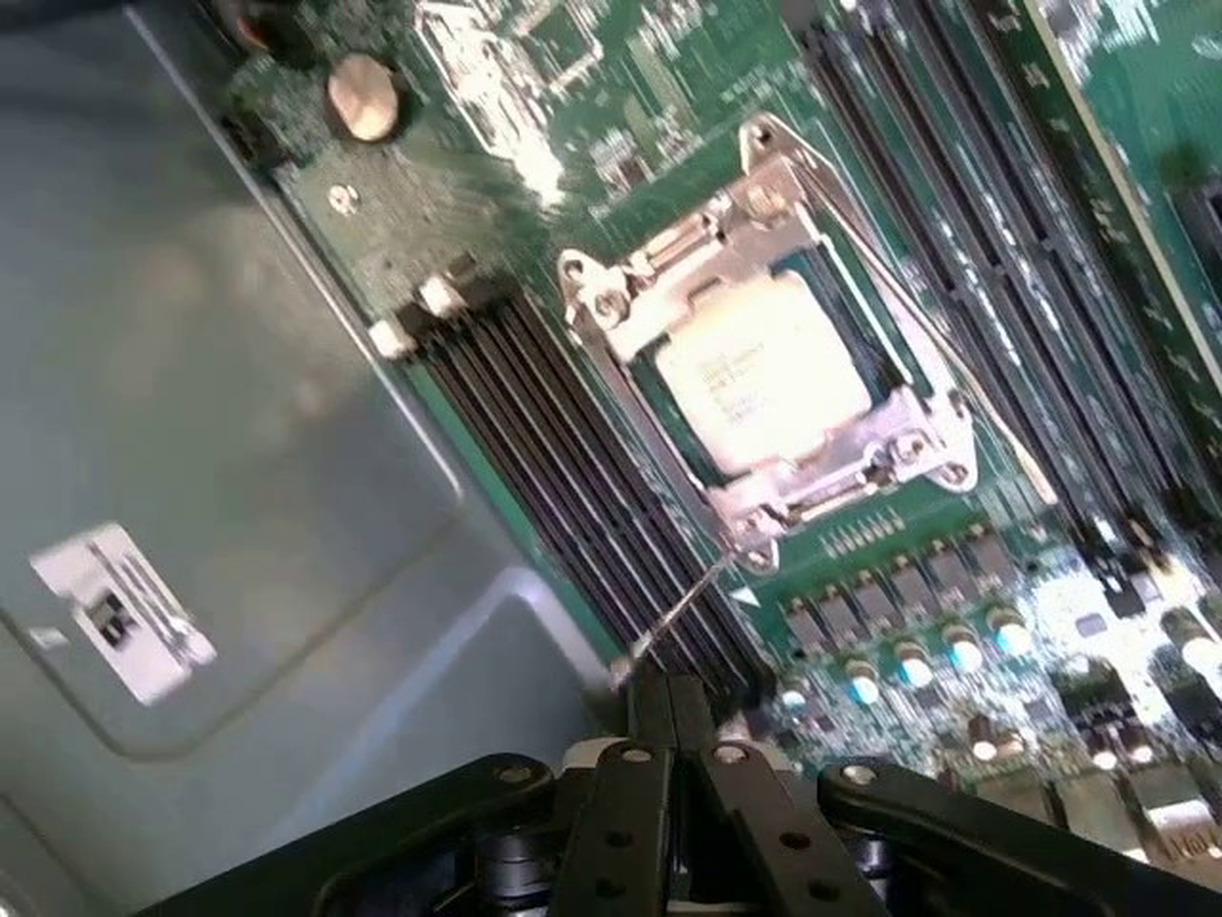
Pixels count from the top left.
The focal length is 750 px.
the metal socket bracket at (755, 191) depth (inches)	6.9
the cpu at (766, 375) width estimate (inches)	1.7
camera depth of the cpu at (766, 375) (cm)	18.7
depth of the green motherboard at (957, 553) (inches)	7.6
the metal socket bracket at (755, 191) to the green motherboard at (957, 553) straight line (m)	0.104
